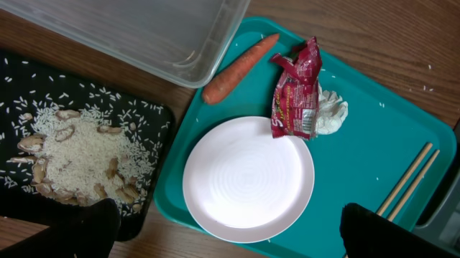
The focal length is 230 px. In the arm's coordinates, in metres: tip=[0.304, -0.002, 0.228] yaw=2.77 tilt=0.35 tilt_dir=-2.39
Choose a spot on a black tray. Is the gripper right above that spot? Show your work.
Black tray: pixel (24, 206)
Spot straight below the gripper: (203, 129)
Error right in the picture ≈ -0.233 m
Error up in the picture ≈ -0.099 m
Picture right, in the arm's axes = (cos(yaw), sin(yaw)) = (cos(2.77), sin(2.77)) = (-0.932, 0.363)
Picture up, in the arm's axes = (-sin(yaw), cos(yaw)) = (-0.363, -0.932)
Move = error right · picture right + error up · picture up = -0.233 · (-0.932, 0.363) + (-0.099) · (-0.363, -0.932) = (0.253, 0.008) m
New position = tip + move = (0.304, -0.002) + (0.253, 0.008) = (0.557, 0.006) m
Length of the move = √(0.253² + 0.008²) = 0.253 m
Lined up (within 0.02 m)? 0.253 ≥ 0.02, so no
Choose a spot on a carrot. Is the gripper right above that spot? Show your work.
Carrot: pixel (224, 82)
Spot straight below the gripper: (203, 129)
Error right in the picture ≈ 0.025 m
Error up in the picture ≈ 0.063 m
Picture right, in the arm's axes = (cos(yaw), sin(yaw)) = (cos(2.77), sin(2.77)) = (-0.932, 0.363)
Picture up, in the arm's axes = (-sin(yaw), cos(yaw)) = (-0.363, -0.932)
Move = error right · picture right + error up · picture up = 0.025 · (-0.932, 0.363) + 0.063 · (-0.363, -0.932) = (-0.046, -0.050) m
New position = tip + move = (0.304, -0.002) + (-0.046, -0.050) = (0.258, -0.052) m
Length of the move = √((-0.046)² + (-0.050)²) = 0.068 m
Lined up (within 0.02 m)? 0.068 ≥ 0.02, so no
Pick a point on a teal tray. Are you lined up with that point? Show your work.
Teal tray: pixel (364, 155)
Spot straight below the gripper: (203, 129)
Error right in the picture ≈ 0.255 m
Error up in the picture ≈ -0.042 m
Picture right, in the arm's axes = (cos(yaw), sin(yaw)) = (cos(2.77), sin(2.77)) = (-0.932, 0.363)
Picture up, in the arm's axes = (-sin(yaw), cos(yaw)) = (-0.363, -0.932)
Move = error right · picture right + error up · picture up = 0.255 · (-0.932, 0.363) + (-0.042) · (-0.363, -0.932) = (-0.222, 0.132) m
New position = tip + move = (0.304, -0.002) + (-0.222, 0.132) = (0.082, 0.130) m
Length of the move = √((-0.222)² + 0.132²) = 0.258 m
Lined up (within 0.02 m)? 0.258 ≥ 0.02, so no
